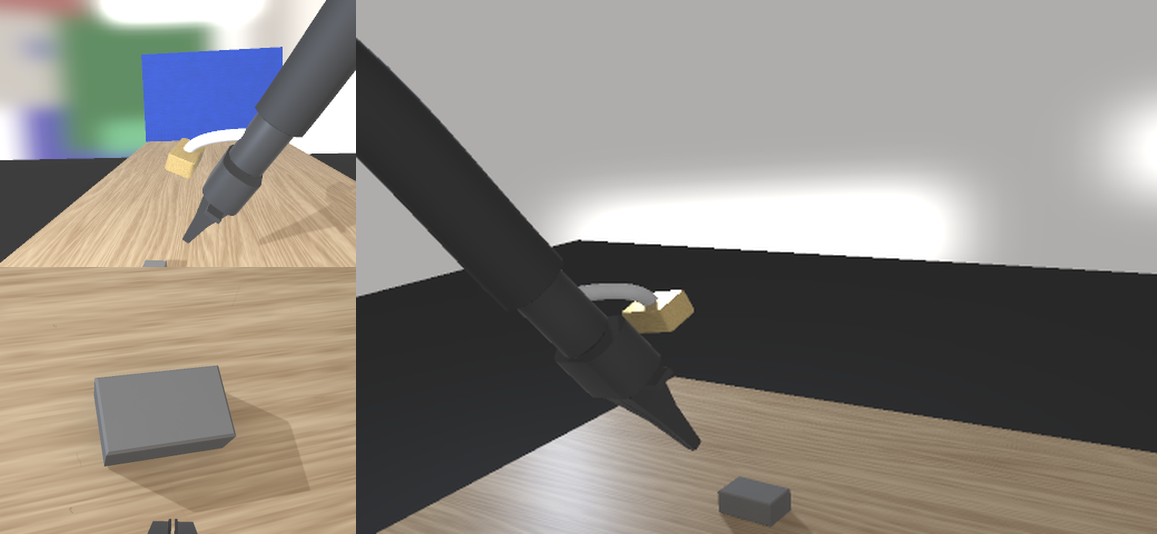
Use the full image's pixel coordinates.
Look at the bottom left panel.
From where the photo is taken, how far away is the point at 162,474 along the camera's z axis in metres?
0.205

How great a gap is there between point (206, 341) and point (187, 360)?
1.7cm

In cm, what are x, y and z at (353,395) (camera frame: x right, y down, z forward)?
(10.2, -0.3, 24.5)

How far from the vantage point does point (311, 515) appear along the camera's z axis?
21.3 cm

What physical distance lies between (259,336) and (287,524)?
0.107 metres

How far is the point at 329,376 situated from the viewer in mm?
246

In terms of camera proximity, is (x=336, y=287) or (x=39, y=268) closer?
(x=39, y=268)

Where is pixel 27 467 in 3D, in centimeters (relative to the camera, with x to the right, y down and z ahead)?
(-7.0, 3.1, 19.3)

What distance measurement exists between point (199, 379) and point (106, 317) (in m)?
0.068

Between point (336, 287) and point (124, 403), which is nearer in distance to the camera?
point (124, 403)

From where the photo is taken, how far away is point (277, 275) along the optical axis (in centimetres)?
26.6

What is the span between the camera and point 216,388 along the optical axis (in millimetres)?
201

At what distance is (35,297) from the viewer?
0.226m

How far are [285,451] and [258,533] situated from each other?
0.046 metres

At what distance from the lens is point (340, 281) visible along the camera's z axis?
0.275 meters

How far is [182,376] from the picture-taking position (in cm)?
19.9

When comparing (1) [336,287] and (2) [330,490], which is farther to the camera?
(1) [336,287]

